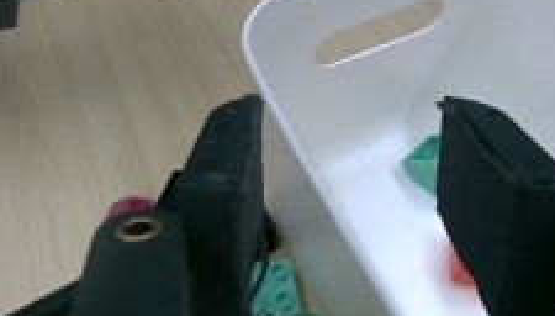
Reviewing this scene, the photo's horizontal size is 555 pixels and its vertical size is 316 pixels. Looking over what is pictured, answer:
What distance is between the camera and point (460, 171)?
8.9 cm

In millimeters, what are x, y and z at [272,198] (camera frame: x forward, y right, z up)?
(308, -2, -22)

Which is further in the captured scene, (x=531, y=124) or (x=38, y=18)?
(x=38, y=18)

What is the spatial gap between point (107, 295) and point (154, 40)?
1.308ft

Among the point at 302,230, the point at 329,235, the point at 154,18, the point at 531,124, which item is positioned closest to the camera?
the point at 329,235

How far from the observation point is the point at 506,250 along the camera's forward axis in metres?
0.075

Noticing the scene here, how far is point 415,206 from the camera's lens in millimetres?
337

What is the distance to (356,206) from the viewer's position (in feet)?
1.109

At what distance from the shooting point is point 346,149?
35.3 cm

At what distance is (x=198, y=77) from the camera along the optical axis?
0.409 meters

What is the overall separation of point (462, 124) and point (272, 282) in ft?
0.737

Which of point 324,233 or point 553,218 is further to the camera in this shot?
point 324,233

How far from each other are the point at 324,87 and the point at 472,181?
0.221 m

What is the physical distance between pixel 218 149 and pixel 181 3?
406mm

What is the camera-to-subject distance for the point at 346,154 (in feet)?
1.160

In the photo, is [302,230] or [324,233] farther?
[302,230]

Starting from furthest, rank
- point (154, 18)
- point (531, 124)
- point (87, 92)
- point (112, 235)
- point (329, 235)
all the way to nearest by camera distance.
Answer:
point (154, 18) → point (87, 92) → point (531, 124) → point (329, 235) → point (112, 235)

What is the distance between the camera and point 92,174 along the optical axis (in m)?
0.365

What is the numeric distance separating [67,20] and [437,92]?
0.308 metres

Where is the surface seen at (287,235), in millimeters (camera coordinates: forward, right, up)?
(313, 6, -44)

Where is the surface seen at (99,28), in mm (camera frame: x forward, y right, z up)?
(444, -147, 108)

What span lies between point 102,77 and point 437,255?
0.274 metres

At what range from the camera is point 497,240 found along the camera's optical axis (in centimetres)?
7.7
